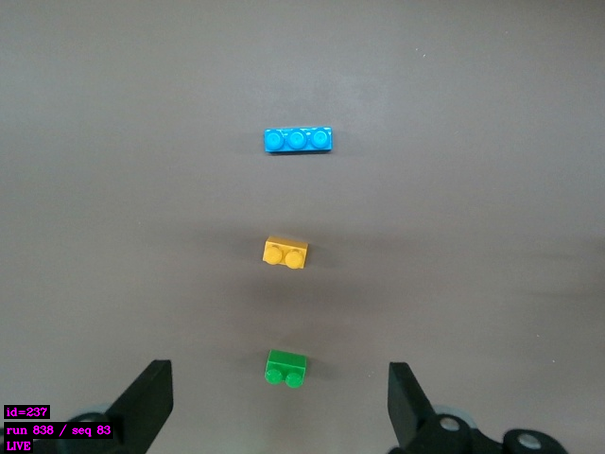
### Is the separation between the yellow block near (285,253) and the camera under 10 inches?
No.

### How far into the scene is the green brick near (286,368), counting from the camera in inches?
23 inches.

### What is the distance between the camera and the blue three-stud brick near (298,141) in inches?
20 inches.

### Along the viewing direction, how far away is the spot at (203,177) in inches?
22 inches.

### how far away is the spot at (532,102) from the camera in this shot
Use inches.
21 inches.

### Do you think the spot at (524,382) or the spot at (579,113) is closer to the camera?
The spot at (579,113).

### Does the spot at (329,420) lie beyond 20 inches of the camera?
Yes.

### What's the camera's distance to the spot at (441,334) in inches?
24 inches.

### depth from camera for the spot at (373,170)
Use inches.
22 inches.

